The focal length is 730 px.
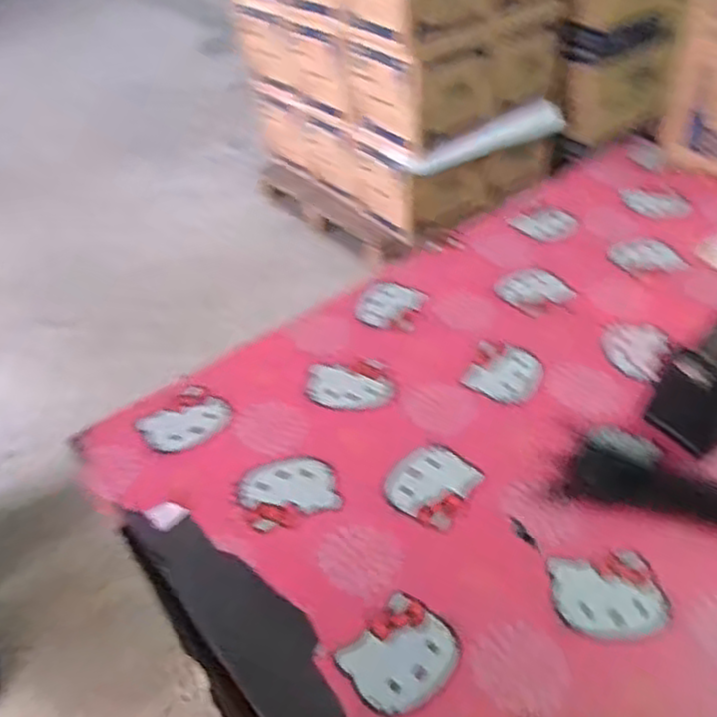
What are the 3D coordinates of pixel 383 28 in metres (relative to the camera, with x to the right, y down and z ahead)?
(0.075, -0.959, 2.116)

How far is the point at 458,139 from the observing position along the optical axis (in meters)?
2.31

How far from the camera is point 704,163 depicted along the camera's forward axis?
98.2cm

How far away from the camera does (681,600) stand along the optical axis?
0.54 m

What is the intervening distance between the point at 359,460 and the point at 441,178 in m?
2.19

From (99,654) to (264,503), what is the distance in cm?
116.8

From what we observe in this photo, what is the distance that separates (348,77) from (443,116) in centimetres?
38.1

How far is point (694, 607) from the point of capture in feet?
1.74

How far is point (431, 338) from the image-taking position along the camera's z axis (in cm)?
79.5

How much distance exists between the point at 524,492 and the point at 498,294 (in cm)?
29.1

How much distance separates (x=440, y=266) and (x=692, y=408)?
1.166 ft

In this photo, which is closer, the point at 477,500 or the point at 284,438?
the point at 477,500

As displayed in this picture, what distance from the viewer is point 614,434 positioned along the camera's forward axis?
65.1 cm

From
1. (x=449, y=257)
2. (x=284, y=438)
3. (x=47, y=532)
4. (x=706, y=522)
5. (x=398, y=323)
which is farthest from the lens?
(x=47, y=532)

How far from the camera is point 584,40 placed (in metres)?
2.36

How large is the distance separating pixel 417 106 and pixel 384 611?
1.84 meters

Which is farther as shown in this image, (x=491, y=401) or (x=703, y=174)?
(x=703, y=174)

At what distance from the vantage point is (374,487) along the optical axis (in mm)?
643

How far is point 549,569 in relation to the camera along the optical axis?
22.19 inches

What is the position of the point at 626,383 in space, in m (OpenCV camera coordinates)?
(0.267, 0.025, 0.707)

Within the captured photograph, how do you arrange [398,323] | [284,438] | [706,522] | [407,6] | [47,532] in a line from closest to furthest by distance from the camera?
1. [706,522]
2. [284,438]
3. [398,323]
4. [47,532]
5. [407,6]

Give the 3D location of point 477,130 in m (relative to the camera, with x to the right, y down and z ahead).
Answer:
(0.389, -0.745, 2.353)

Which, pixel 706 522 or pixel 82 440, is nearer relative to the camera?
pixel 706 522
